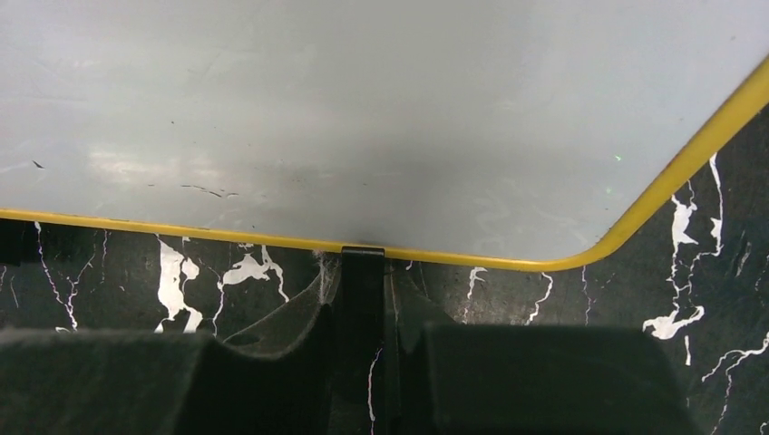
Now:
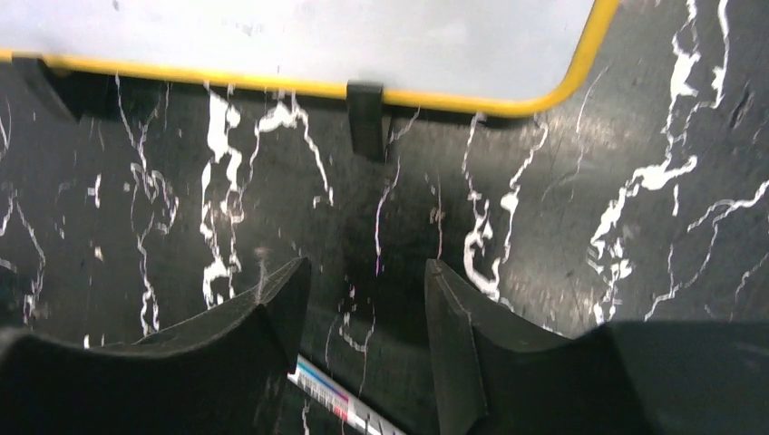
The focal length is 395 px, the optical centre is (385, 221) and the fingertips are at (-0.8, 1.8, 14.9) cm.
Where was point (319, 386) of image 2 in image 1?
out of view
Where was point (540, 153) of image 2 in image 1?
[546, 304]
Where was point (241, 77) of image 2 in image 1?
[205, 230]
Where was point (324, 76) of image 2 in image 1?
[312, 235]
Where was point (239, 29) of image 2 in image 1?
[205, 192]
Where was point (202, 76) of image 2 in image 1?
[152, 228]
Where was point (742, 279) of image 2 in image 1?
[760, 429]
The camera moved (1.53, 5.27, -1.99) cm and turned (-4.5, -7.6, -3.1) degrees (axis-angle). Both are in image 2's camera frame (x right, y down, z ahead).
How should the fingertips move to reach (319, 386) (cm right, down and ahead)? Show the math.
Match in image 1: out of view, so can't triangulate
Depth by eye ≈ 19.3 cm
Right of the camera = (x - centre x) × depth / focal length = (319 - 385) × 19.3 / 395 = -3.2 cm
Down from the camera = (y - centre y) × depth / focal length = (386 - 221) × 19.3 / 395 = 8.1 cm
Offset = (right, down, depth) - fingertips = (-3.2, 8.1, 19.3) - (-0.8, 1.8, 14.9) = (-2.4, 6.3, 4.4) cm
Between the fingers? no
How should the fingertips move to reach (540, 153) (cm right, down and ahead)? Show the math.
Match in image 1: (546, 304)
Lens distortion: small
With the camera's turn undone = (546, 304) rotated by (4.5, 7.6, 3.1) degrees = (604, 287)
Shift in y = 287 - 153 = 134 px
Pixels from centre = 287 - 221 = 66 px
Depth = (focal length × move down - pixels from centre × move ahead) / shift = (395 × 5.27 - 66 × (-1.99)) / 134 = (2081.65 - (-131.34)) / 134 = 2212.99 / 134 = 16.5 cm
Right of the camera = (x - centre x) × depth / focal length = (540 - 385) × 16.5 / 395 = 6.5 cm
Down from the camera = (y - centre y) × depth / focal length = (153 - 221) × 16.5 / 395 = -2.8 cm
Offset = (right, down, depth) - fingertips = (6.5, -2.8, 16.5) - (-0.8, 1.8, 14.9) = (7.3, -4.6, 1.6) cm
Between the fingers? no
